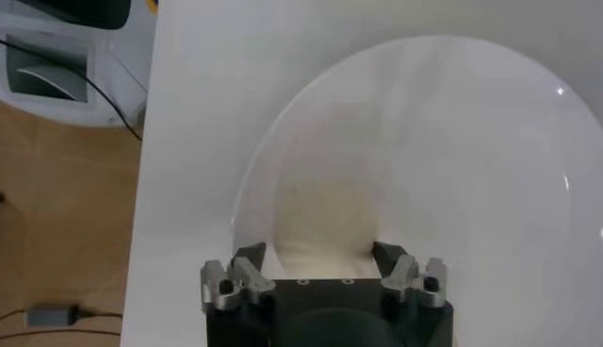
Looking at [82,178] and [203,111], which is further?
[82,178]

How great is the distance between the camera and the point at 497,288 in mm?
261

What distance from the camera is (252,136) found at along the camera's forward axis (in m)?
0.238

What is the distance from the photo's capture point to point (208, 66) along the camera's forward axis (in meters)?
0.232

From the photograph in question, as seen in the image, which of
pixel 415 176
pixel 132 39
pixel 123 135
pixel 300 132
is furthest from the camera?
pixel 123 135

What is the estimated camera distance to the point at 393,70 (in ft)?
0.734

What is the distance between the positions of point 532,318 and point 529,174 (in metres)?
0.124

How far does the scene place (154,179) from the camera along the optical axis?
0.234 m

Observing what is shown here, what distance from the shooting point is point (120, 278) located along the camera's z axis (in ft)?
3.227

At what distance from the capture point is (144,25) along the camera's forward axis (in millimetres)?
697

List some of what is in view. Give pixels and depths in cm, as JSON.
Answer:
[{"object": "bun", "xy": [321, 229], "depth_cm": 23.9}]

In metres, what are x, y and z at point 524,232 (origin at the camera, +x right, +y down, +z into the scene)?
(0.185, 0.044, 0.258)

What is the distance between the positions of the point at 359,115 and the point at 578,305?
0.825ft

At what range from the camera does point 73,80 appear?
28.19 inches

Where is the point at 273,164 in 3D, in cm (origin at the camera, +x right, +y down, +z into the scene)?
(-2.2, -1.1, 22.3)

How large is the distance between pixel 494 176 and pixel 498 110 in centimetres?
5.3

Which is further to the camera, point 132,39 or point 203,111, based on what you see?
point 132,39

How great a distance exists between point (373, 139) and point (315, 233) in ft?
0.279
